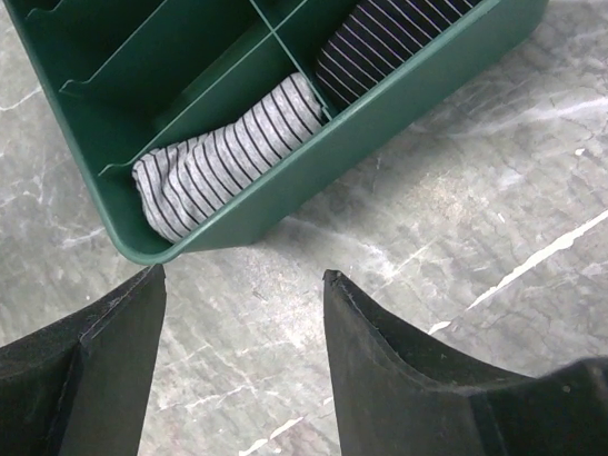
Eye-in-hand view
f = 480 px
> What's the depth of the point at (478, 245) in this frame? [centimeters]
It's 24.7 centimeters away.
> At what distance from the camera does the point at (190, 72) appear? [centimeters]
Depth: 30.3 centimeters.
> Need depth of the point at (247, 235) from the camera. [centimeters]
Somewhere near 26.4 centimeters.
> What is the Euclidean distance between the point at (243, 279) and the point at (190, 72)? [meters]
I'd say 0.136 meters.
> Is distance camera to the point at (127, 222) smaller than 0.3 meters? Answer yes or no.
Yes.
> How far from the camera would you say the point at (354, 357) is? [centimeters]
About 9.8 centimeters from the camera.
